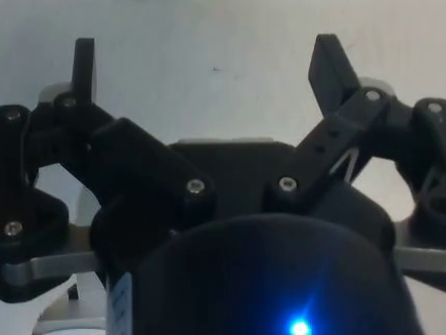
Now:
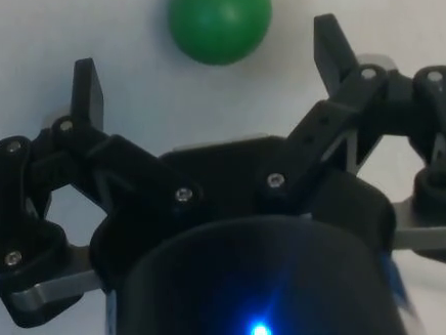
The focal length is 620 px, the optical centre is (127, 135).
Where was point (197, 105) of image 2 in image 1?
[132, 35]
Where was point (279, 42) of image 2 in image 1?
out of view
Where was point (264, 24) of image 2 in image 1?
out of view
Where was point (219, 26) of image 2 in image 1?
out of view
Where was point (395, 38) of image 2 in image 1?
out of view
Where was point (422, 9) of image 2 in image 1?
out of view
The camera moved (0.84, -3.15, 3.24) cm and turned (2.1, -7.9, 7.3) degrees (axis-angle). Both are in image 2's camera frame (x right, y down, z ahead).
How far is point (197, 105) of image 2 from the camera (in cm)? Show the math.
Same point in image 1: (132, 35)
Lens distortion: small
With the camera's turn undone = (132, 35) rotated by (-2.1, 7.9, -7.3) degrees = (206, 52)
Disparity in y = 52 - 105 = -53 px
Pixels from centre = 52 - 135 = -83 px
Depth = (focal length * move down - pixels from centre * move ahead) / disparity = (620 * (-3.15) - (-83) * 3.24) / (-53) = (-1953 - (-268.92)) / (-53) = -1684.08 / (-53) = 31.8 cm
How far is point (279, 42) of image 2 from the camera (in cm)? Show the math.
Same point in image 1: out of view, so can't triangulate
Depth ~ 29.9 cm
